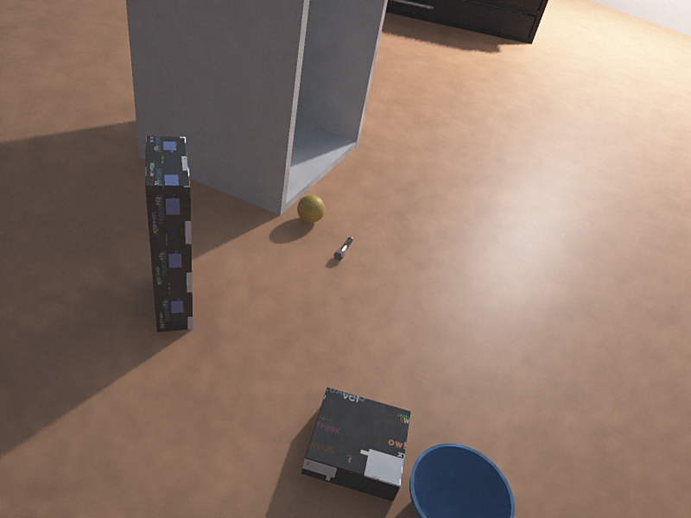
Operator: Looking at this photo, would you say the box located at (358, 445) is nearer to the camera than the bolt located at (343, 249)?
1) Yes
2) No
Robot: 1
Operator: Work out how far the ball located at (311, 209) is from the camera's viewpoint.
1) 72.7 centimetres
2) 159.2 centimetres
3) 762.3 centimetres
4) 348.3 centimetres
Robot: 1
Operator: Along the viewing direction, how far away is the spot at (281, 131)?
1) 68.0 centimetres
2) 31.9 centimetres
3) 144.8 centimetres
4) 15.0 centimetres
Robot: 1
Operator: Estimate the distance between the camera and the spot at (654, 250).
1) 85.8 centimetres
2) 187.6 centimetres
Robot: 1
Operator: Is it the spot at (244, 169) or the spot at (306, 39) that's closer to the camera?
1) the spot at (244, 169)
2) the spot at (306, 39)
Robot: 1
Operator: Please determine whether the spot at (313, 164) is closer to the camera than the spot at (387, 60).
1) No
2) Yes
Robot: 2
